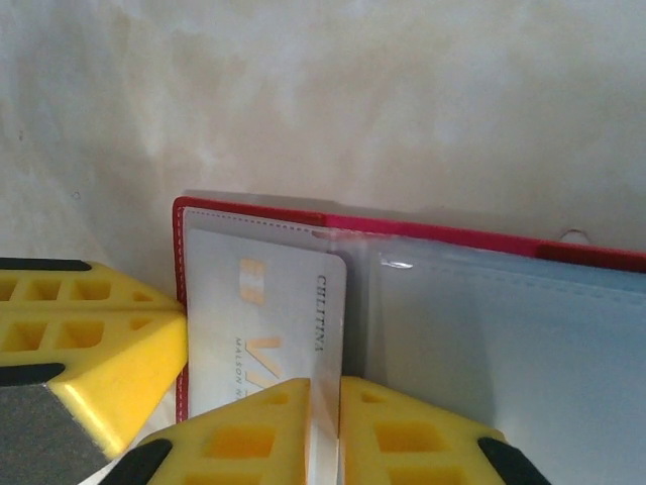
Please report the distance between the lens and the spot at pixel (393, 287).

83 mm

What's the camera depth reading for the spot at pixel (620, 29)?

59 mm

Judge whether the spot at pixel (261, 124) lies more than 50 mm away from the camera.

yes

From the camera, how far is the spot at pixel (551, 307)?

66 mm

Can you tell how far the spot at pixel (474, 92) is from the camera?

72 mm

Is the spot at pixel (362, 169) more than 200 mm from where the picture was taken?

no

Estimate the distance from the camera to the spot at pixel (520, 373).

70 mm

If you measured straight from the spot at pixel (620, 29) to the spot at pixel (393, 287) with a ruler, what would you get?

56 mm

